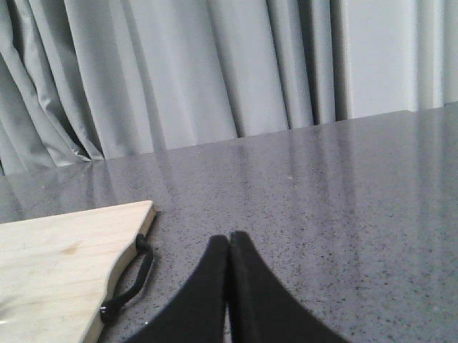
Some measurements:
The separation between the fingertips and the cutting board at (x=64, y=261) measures 26.9cm.
